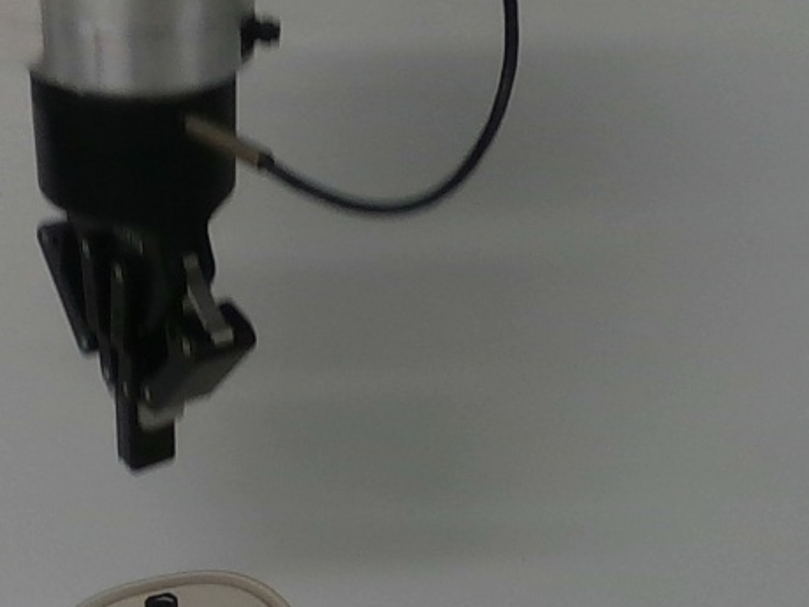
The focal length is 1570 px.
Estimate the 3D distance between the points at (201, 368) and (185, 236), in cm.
5.0
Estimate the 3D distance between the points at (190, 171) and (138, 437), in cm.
13.3
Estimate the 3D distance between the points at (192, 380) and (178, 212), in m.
0.07
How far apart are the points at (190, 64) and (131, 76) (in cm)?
2.1
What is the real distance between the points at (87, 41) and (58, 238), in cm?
13.6
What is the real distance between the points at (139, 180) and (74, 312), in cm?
10.8
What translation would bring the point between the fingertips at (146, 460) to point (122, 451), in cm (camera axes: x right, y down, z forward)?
-0.9, -0.4, -1.0
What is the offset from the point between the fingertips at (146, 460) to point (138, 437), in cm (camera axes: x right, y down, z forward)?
-0.1, -1.0, -1.8
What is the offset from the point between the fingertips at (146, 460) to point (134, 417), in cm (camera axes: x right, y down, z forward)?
-0.2, -1.7, -2.4
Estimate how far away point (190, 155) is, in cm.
56.1
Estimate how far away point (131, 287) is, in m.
0.60
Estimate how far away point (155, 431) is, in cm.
64.8
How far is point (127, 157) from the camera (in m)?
0.55
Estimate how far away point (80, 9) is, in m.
0.52
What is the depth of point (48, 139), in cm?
56.4
